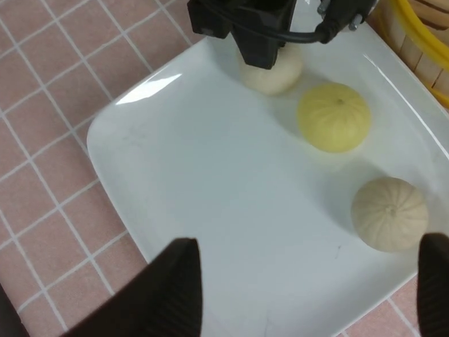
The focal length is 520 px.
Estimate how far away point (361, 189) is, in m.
0.379
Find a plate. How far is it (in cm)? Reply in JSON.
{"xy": [213, 174], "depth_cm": 41.2}
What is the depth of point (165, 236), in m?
0.401
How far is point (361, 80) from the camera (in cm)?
42.7
